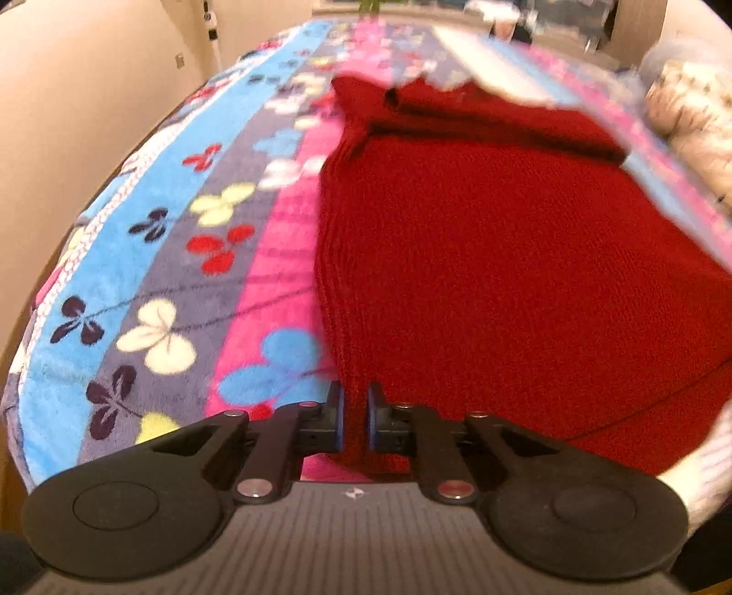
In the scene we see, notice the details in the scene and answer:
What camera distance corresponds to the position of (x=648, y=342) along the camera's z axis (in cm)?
21.2

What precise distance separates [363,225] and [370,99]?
23.9cm

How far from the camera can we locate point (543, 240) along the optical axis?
277 millimetres

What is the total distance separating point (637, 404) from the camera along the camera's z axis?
0.18m

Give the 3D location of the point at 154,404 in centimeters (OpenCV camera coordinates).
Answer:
(-13.5, 6.6, 19.2)

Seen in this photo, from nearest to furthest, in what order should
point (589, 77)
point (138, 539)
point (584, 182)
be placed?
point (138, 539) → point (584, 182) → point (589, 77)

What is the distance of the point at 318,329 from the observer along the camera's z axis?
0.23 metres

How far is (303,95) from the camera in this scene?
0.50 meters

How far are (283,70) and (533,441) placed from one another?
78.5 centimetres

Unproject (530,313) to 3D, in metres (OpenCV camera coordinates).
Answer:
(0.129, 0.006, 0.231)

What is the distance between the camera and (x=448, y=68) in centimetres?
64.2

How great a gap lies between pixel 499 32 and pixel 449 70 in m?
1.39

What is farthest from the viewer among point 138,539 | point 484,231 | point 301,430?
point 484,231

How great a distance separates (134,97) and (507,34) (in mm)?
2018

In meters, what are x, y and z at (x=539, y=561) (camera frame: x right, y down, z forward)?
(0.029, 0.041, 0.037)

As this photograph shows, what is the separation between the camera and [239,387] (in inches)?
7.98

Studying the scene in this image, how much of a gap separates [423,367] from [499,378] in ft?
0.17

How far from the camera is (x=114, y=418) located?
0.18 meters

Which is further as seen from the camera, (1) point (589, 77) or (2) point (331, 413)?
(1) point (589, 77)

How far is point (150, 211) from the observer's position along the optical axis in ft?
1.01

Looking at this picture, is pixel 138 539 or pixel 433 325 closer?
pixel 138 539

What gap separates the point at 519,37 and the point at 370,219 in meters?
2.06
